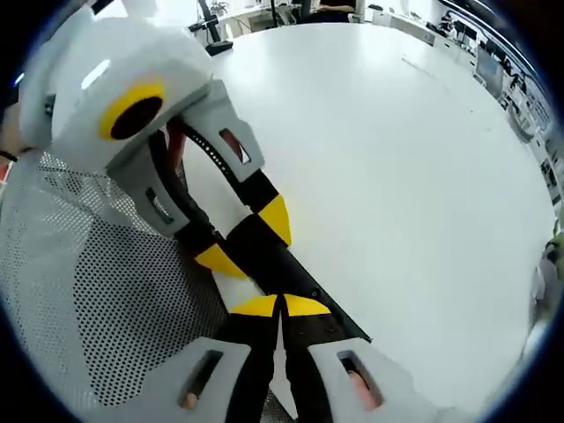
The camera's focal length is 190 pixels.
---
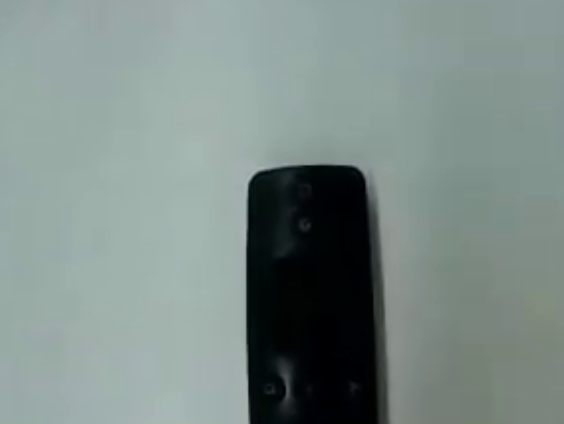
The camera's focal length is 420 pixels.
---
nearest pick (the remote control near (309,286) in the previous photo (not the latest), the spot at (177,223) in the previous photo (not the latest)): spot at (177,223) in the previous photo (not the latest)
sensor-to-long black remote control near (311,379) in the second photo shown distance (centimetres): 10
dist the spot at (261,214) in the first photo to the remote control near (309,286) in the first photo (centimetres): 7
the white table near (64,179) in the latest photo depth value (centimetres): 17
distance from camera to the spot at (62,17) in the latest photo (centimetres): 21
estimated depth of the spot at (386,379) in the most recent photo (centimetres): 12
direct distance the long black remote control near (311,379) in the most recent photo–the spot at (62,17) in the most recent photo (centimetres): 24
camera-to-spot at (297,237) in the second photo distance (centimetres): 12
